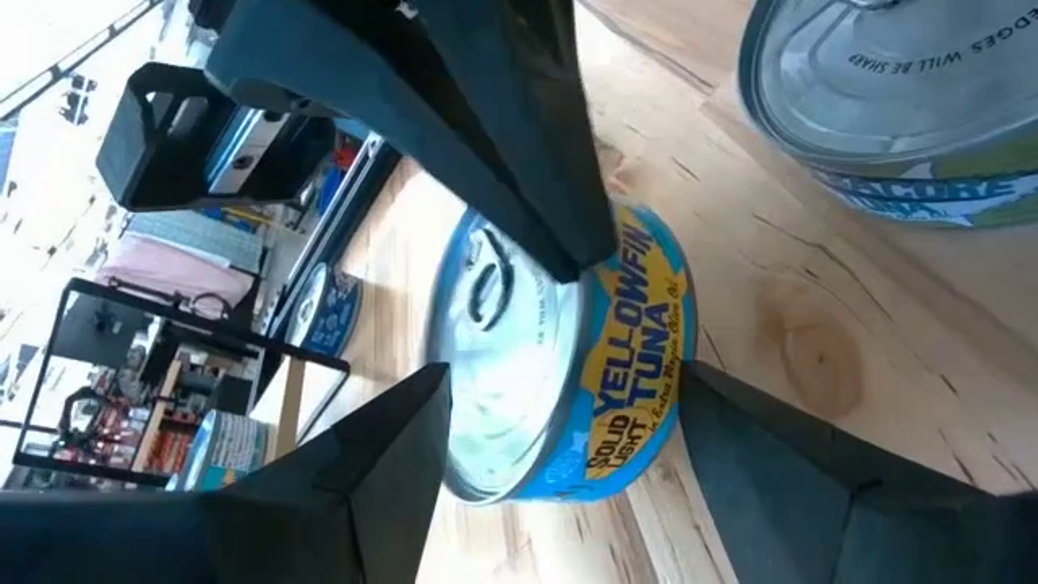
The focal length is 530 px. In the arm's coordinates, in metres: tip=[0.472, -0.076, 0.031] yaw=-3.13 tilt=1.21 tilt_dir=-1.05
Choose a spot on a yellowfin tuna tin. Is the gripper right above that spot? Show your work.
Yellowfin tuna tin: at (558, 365)
Going straight down, the gripper lands at: (570, 388)
Error right in the picture ≈ 0.011 m, ignoring height (the point only appears left of the landing spot because of the viewpoint)
Error up in the picture ≈ -0.003 m
Picture right, in the arm's axes = (cos(yaw), sin(yaw)) = (cos(-3.13), sin(-3.13)) = (-1.000, -0.012)
Picture up, in the arm's axes = (-sin(yaw), cos(yaw)) = (0.012, -1.000)
Move = error right * picture right + error up * picture up = 0.011 * (-1.000, -0.012) + (-0.003) * (0.012, -1.000) = (-0.011, 0.003) m
Goal = tip + move = (0.472, -0.076) + (-0.011, 0.003) = (0.461, -0.073) m
Length of the move = sqrt((-0.011)^2 + 0.003^2) = 0.011 m
Lined up (within 0.02 m)? 0.011 < 0.02, so yes
